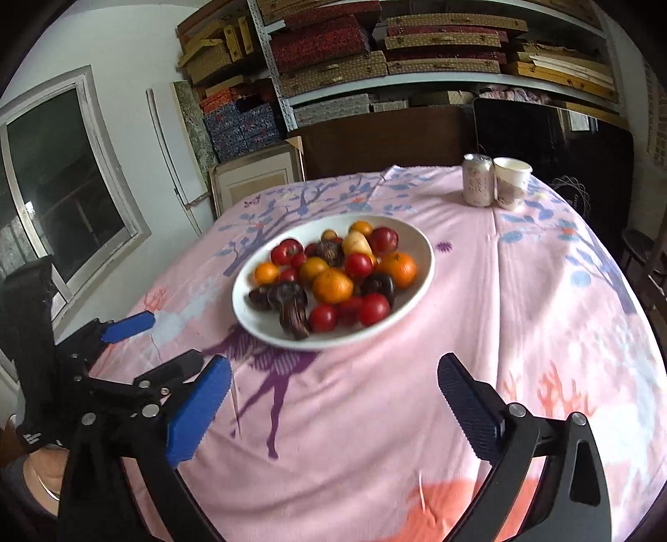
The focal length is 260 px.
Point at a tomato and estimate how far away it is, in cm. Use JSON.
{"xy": [374, 309], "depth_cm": 22.6}
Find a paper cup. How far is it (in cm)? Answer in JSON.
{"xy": [512, 174], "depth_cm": 33.0}
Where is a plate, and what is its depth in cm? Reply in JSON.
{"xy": [411, 245], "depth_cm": 32.5}
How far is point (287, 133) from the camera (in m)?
1.195
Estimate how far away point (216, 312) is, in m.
0.352
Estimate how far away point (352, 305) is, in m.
0.256
